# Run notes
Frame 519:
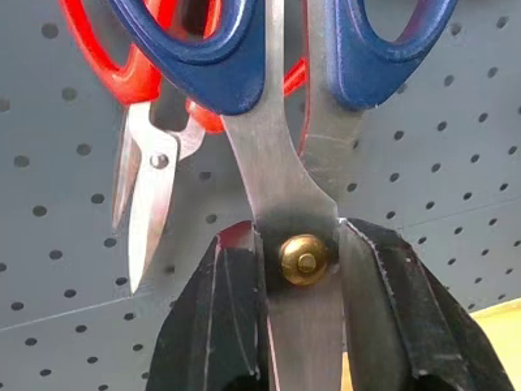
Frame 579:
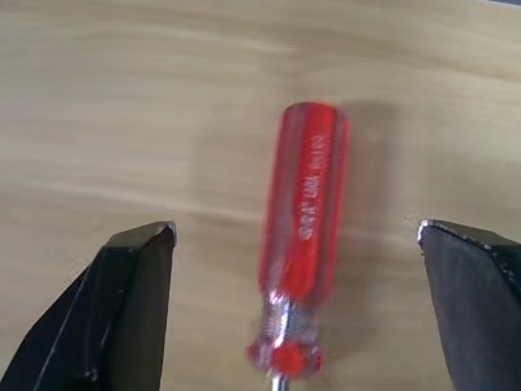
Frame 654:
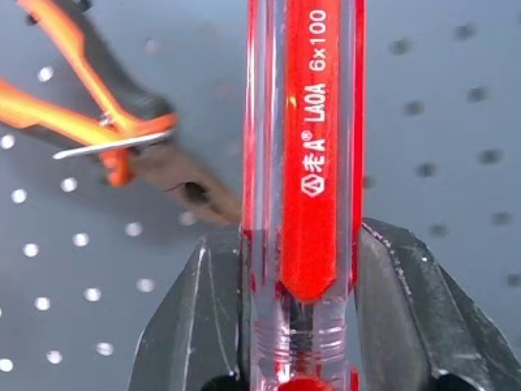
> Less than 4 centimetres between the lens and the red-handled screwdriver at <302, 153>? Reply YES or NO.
NO
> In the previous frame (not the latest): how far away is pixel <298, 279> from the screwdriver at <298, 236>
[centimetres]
1.3 centimetres
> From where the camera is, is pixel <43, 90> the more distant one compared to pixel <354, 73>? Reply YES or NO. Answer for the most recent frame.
YES
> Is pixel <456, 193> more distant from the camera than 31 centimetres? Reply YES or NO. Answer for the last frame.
NO
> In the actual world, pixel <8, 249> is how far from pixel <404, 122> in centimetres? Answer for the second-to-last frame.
14.8 centimetres
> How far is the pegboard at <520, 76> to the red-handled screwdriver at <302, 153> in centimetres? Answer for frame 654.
13.7 centimetres
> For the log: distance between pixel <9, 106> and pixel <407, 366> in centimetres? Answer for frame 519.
17.8 centimetres
